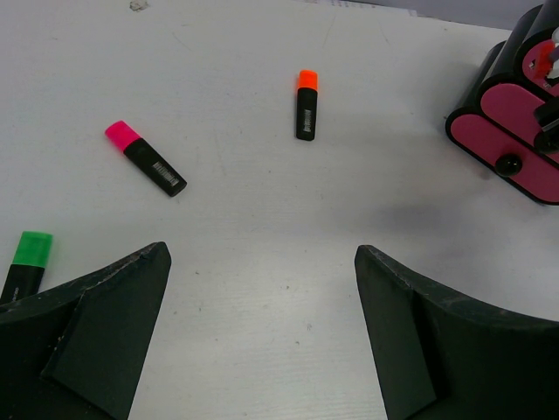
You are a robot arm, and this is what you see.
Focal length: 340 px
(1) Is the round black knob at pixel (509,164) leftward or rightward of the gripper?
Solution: right
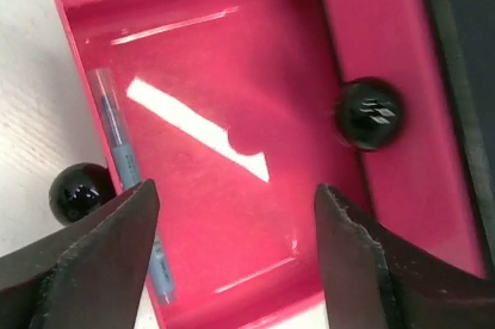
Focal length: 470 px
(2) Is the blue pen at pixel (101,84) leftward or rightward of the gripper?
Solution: left
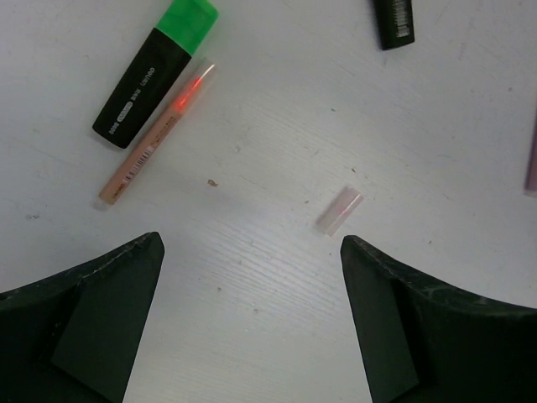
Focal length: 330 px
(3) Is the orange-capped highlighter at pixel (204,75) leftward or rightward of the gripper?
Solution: left
